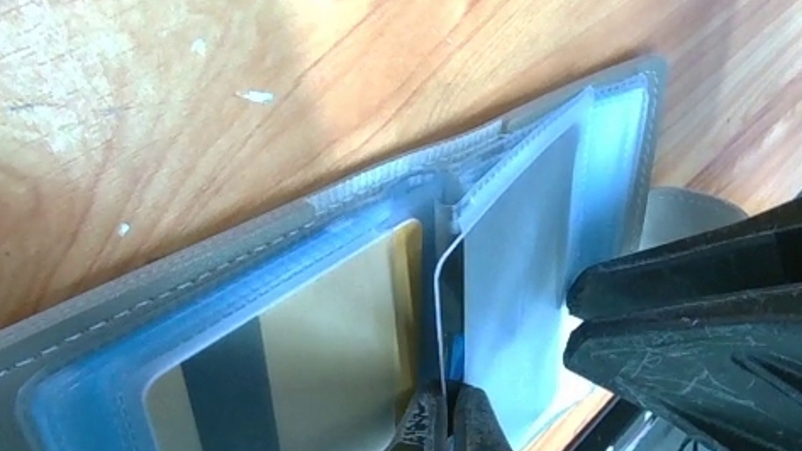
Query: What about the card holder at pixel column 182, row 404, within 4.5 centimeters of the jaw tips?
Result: No
